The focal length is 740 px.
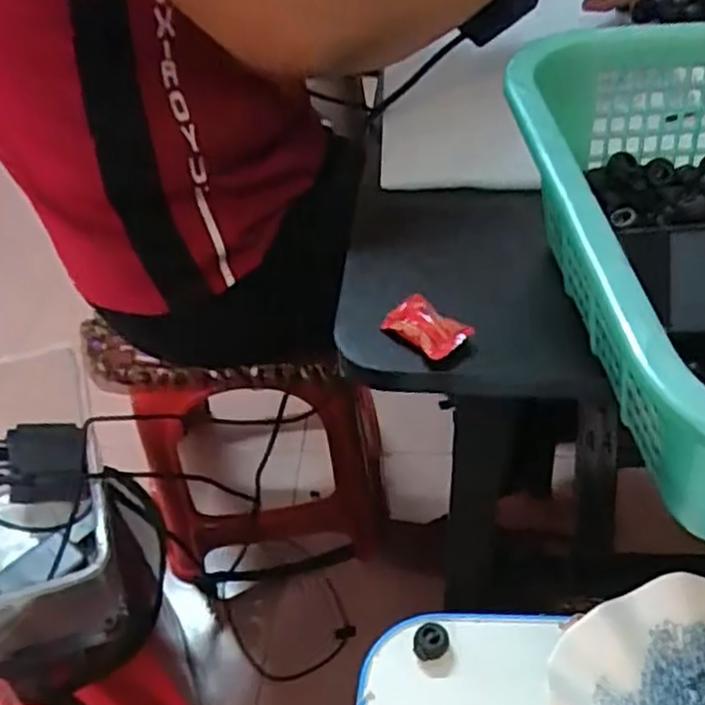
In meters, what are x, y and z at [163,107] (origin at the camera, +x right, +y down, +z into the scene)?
(-0.155, -0.202, 0.655)

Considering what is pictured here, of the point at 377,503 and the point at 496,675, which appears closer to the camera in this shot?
the point at 496,675

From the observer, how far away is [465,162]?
1.632ft

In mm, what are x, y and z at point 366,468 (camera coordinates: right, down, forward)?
(20, 159, 1010)

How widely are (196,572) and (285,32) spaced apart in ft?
2.714

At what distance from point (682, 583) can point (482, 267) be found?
223mm

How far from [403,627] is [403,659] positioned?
0.058 ft

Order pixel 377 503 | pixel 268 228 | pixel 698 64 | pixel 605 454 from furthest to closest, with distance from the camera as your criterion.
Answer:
pixel 377 503, pixel 268 228, pixel 605 454, pixel 698 64

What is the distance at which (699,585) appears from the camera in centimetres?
35.6

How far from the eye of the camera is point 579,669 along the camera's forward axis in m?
0.335

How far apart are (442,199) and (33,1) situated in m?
0.321

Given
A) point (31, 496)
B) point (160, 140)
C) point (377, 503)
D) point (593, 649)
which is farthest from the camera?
point (377, 503)

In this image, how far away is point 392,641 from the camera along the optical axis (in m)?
0.369

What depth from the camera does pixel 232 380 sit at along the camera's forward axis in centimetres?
88.0

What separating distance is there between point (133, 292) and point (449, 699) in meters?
0.518

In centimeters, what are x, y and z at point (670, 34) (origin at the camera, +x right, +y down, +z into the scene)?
(17.6, -17.5, 41.2)

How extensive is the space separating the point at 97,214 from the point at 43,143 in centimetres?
7.0

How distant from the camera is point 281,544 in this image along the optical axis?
1.094 meters

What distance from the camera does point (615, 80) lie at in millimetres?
415

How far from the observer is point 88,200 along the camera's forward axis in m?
0.697

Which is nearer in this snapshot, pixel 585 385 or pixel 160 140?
pixel 585 385

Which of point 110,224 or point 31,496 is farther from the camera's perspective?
point 31,496

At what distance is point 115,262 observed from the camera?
725 mm
